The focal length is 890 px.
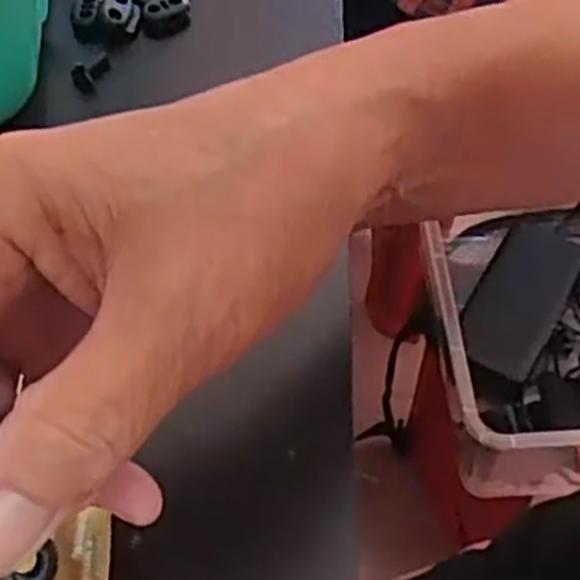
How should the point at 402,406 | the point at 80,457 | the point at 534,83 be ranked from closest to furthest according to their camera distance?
the point at 80,457
the point at 534,83
the point at 402,406

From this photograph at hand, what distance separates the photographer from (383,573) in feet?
3.384

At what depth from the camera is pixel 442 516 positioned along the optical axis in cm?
103.6

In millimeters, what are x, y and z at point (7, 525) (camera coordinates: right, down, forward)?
(-53, 44, 167)

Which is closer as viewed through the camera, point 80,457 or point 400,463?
point 80,457

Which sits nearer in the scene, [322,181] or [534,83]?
[322,181]

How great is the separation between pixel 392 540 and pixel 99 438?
3.026ft

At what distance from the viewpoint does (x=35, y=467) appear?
164 mm

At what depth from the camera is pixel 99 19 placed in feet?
1.238

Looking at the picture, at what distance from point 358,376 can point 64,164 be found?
87.6cm

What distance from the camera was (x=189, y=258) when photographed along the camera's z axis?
17.0cm

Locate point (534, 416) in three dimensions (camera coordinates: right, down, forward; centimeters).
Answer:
(19.7, 10.2, 73.2)

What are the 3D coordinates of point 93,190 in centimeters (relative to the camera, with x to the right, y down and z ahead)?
(-3.8, -1.9, 17.0)

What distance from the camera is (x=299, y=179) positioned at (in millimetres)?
186

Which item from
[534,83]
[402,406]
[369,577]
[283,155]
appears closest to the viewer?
[283,155]

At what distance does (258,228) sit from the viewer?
0.178m

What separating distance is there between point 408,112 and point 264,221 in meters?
0.051

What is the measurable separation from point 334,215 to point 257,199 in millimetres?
21

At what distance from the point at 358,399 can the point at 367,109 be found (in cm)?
86.7

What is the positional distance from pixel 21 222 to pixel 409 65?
10.3cm

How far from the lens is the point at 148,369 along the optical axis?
168 millimetres

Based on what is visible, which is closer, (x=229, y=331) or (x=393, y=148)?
(x=229, y=331)

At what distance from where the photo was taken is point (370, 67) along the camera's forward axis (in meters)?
0.210
